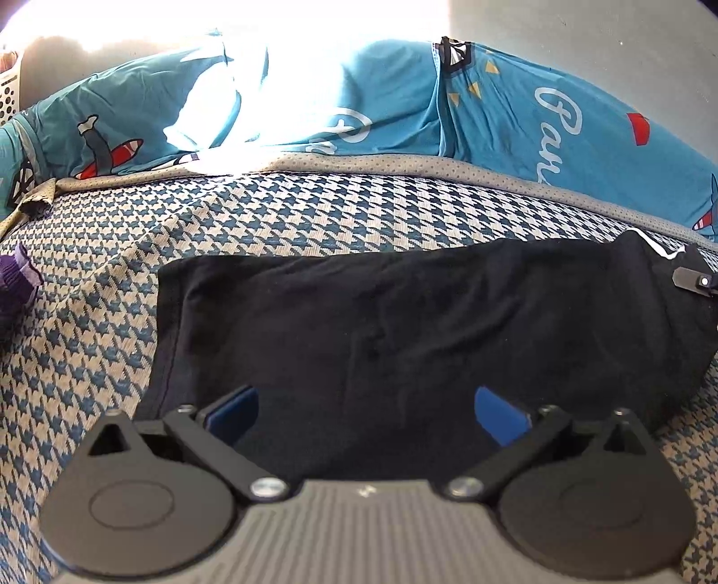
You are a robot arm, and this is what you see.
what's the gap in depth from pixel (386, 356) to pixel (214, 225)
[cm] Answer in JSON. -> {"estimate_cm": 8.2}
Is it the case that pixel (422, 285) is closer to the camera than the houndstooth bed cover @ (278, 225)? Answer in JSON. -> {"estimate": true}
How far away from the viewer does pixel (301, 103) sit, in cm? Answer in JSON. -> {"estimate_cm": 34.6}
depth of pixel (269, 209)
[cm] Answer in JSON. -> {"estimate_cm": 30.6}
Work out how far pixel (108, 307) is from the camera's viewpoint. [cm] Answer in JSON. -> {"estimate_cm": 21.6}
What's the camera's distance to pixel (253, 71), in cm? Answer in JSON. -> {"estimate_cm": 31.9}
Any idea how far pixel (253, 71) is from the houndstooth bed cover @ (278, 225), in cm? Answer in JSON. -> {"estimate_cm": 22.7}
